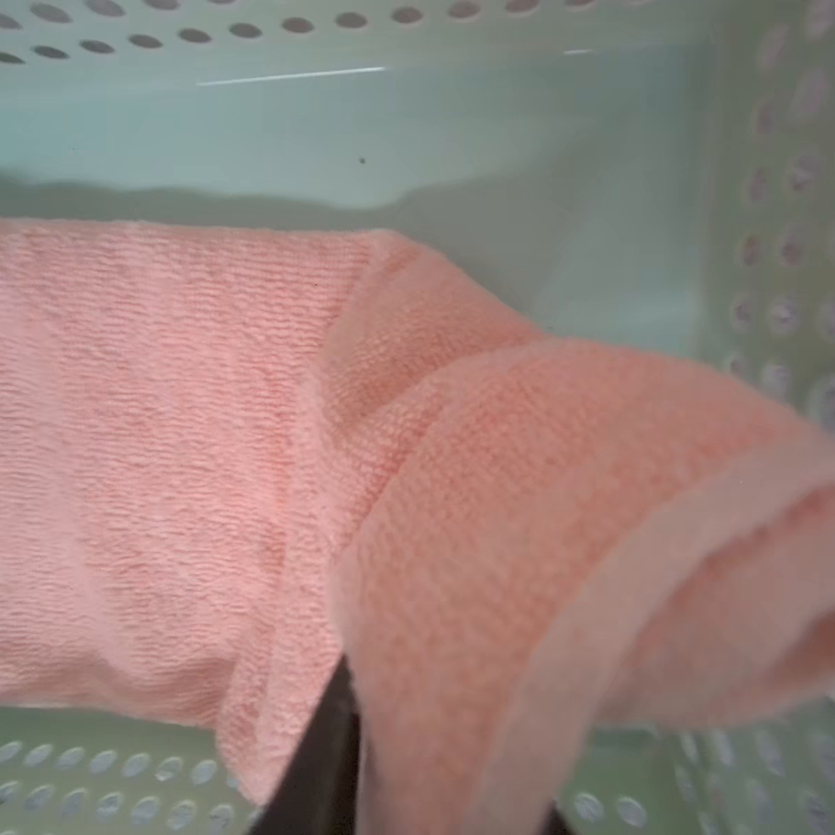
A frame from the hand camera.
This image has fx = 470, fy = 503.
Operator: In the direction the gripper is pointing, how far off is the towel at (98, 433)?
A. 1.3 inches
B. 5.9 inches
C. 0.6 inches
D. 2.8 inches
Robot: D
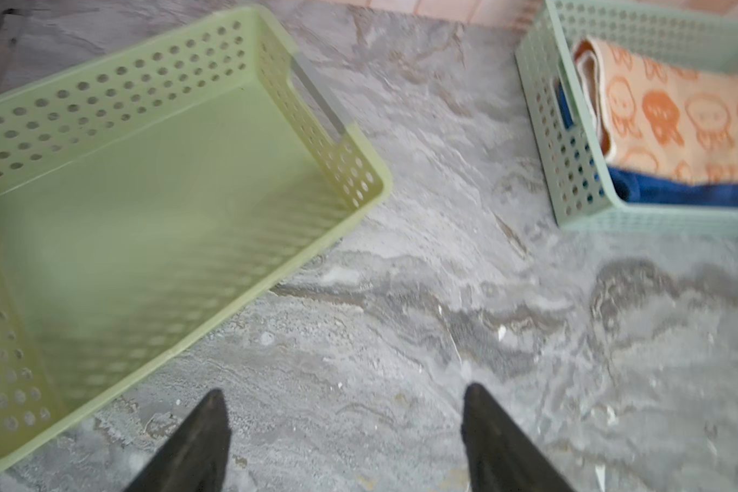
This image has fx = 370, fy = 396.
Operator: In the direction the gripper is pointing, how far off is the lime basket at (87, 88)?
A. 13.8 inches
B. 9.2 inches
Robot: B
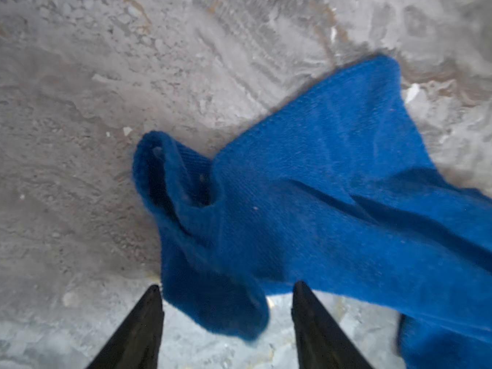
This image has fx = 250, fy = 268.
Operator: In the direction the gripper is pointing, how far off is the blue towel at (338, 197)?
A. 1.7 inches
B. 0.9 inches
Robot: A
